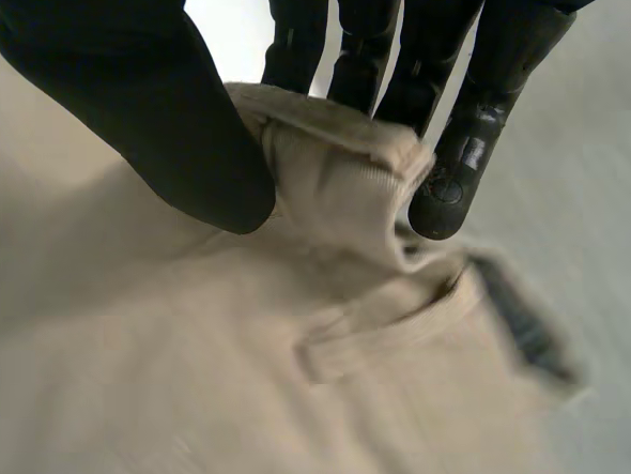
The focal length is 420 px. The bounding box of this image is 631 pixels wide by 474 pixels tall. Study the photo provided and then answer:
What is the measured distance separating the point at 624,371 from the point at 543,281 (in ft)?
0.45

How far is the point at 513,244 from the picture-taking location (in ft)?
1.97

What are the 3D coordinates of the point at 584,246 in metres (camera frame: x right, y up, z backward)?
(0.354, -0.012, -0.559)

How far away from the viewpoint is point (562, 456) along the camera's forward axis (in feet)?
1.81

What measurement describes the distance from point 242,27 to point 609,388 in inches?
27.07

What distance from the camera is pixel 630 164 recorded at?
54.3 cm

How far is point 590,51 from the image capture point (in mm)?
574

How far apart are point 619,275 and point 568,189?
0.411 feet

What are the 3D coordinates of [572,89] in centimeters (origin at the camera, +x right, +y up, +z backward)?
(35.6, 20.4, -58.1)

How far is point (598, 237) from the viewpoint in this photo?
55.3 centimetres

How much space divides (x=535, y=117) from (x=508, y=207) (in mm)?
134

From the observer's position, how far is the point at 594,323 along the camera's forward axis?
21.52 inches

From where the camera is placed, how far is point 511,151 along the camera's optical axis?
61.2 cm

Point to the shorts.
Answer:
(335, 150)

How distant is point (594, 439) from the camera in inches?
21.11
